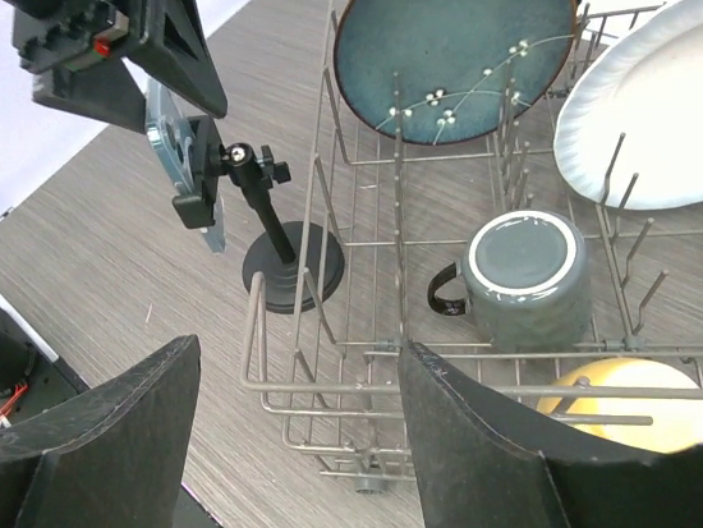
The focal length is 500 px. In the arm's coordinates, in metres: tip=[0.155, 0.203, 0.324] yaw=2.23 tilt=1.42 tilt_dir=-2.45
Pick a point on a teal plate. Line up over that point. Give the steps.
Teal plate: pixel (453, 42)
Going straight down, the gripper lands at: (391, 506)
Offset right in the image ≈ 0.103 m
Offset up in the image ≈ 0.376 m
Image right, in the arm's axes = (cos(yaw), sin(yaw)) = (cos(2.23), sin(2.23)) = (-0.612, 0.790)
Image up, in the arm's axes = (-sin(yaw), cos(yaw)) = (-0.790, -0.612)
Move = offset right · image right + offset up · image up = 0.103 · (-0.612, 0.790) + 0.376 · (-0.790, -0.612) = (-0.360, -0.149) m
New position = tip + move = (0.155, 0.203) + (-0.360, -0.149) = (-0.205, 0.054) m
Length of the move = √((-0.360)² + (-0.149)²) = 0.390 m
Lined up to begin with (within 0.02 m)? 0.390 ≥ 0.02, so no
